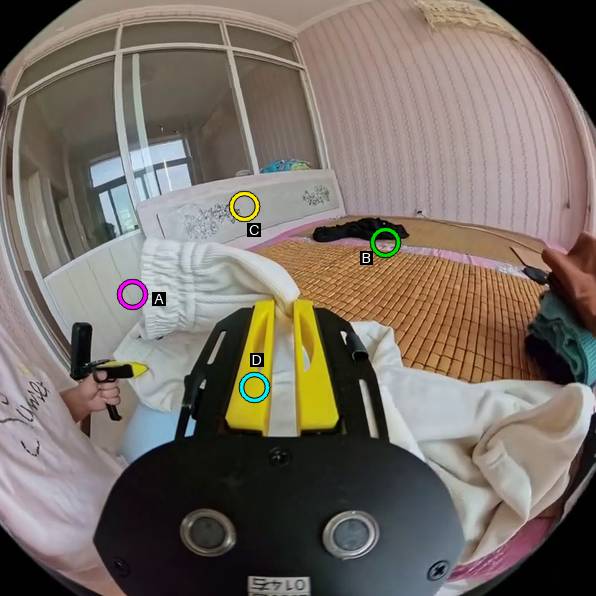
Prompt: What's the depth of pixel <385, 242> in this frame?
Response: Roughly 99.8 centimetres.

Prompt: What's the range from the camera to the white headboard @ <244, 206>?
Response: Roughly 126.8 centimetres.

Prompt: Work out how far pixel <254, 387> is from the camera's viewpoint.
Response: Roughly 6.8 centimetres.

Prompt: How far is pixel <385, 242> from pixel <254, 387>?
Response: Roughly 109.8 centimetres.

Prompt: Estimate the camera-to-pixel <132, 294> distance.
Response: Roughly 105.0 centimetres.

